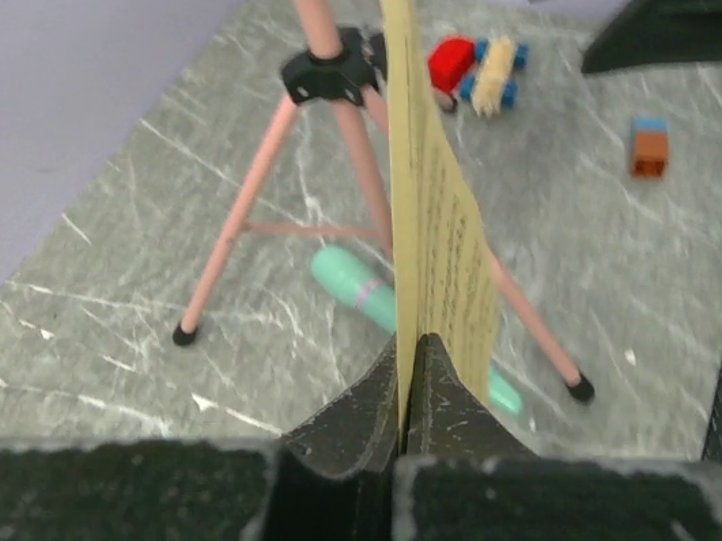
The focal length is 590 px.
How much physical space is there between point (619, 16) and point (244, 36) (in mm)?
683

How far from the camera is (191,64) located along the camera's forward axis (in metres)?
0.81

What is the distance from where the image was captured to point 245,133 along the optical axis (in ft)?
2.38

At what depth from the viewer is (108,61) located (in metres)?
0.72

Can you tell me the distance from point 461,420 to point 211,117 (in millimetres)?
723

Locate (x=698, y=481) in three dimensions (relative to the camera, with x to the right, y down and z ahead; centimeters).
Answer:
(1.9, 1.2, 3.0)

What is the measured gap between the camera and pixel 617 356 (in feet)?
1.61

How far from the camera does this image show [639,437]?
17.83 inches

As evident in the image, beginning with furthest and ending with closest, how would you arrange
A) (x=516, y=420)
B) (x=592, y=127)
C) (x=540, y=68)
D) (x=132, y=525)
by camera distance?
1. (x=540, y=68)
2. (x=592, y=127)
3. (x=516, y=420)
4. (x=132, y=525)

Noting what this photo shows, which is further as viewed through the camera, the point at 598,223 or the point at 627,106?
the point at 627,106

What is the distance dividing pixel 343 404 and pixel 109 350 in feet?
1.87

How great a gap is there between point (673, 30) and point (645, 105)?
449mm

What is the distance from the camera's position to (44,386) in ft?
1.98

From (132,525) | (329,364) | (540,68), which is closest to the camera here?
(132,525)

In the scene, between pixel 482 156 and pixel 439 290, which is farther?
pixel 482 156

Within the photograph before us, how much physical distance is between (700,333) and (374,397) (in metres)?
0.49

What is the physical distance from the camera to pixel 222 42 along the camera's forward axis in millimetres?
822

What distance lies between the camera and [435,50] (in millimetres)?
688

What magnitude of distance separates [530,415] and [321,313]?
0.22m

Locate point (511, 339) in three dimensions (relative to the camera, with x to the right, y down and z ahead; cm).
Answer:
(13.7, 6.2, 51.9)

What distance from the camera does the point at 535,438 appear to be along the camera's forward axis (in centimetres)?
47.3

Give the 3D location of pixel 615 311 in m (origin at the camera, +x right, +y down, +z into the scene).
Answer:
(0.233, 0.038, 0.511)

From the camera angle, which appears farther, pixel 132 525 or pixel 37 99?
pixel 37 99
